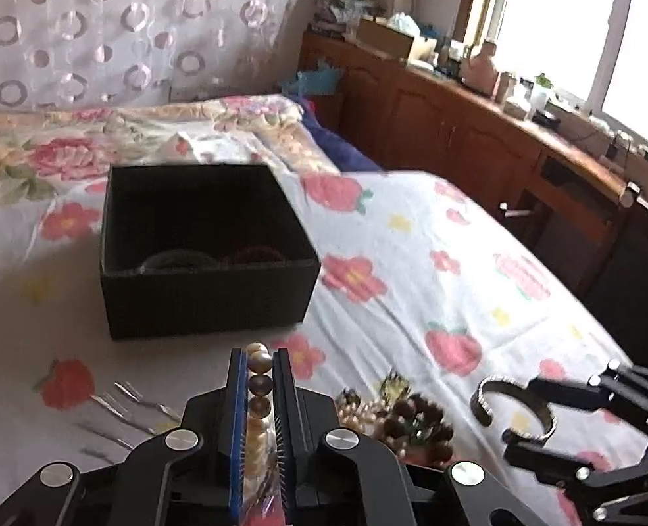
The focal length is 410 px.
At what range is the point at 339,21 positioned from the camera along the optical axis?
6.162 feet

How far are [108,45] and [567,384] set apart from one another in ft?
6.799

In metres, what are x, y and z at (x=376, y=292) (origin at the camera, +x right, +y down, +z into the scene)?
(0.042, 0.024, 0.321)

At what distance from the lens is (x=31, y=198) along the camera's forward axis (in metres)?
0.700

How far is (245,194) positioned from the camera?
0.322 m

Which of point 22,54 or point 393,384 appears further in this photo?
point 22,54

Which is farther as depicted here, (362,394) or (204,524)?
(362,394)

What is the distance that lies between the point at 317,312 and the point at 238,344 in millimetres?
66

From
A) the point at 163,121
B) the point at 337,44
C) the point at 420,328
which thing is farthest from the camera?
the point at 337,44

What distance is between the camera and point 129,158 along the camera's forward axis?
92.5 cm

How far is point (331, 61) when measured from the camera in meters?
1.942

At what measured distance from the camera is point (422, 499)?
0.064 m

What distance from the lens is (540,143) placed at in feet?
3.929

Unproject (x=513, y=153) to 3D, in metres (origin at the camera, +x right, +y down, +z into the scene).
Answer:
(0.684, -0.379, 1.293)

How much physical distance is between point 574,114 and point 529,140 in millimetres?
404

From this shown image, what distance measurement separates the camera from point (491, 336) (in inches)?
12.30

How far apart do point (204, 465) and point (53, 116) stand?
137.2 cm
